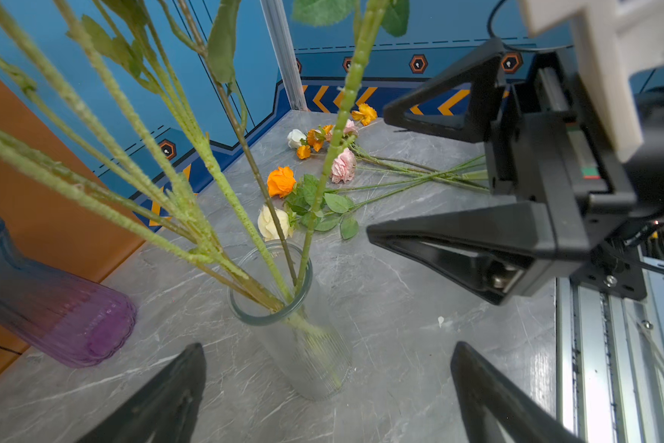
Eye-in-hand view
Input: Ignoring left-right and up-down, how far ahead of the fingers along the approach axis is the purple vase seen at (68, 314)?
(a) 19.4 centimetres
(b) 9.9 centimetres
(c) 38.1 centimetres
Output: (a)
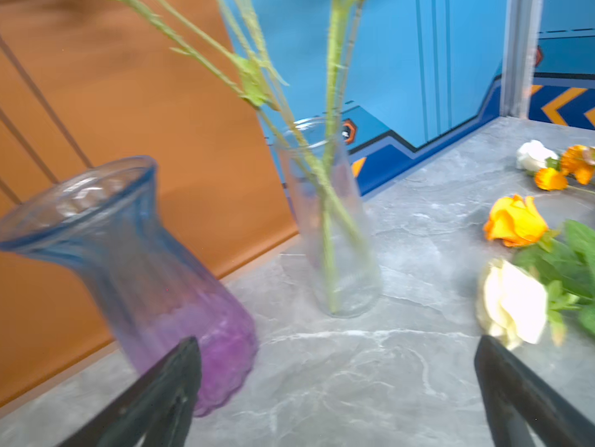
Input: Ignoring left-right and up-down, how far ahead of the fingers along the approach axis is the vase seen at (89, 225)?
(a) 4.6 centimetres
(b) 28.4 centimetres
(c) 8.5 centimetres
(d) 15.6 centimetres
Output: (c)
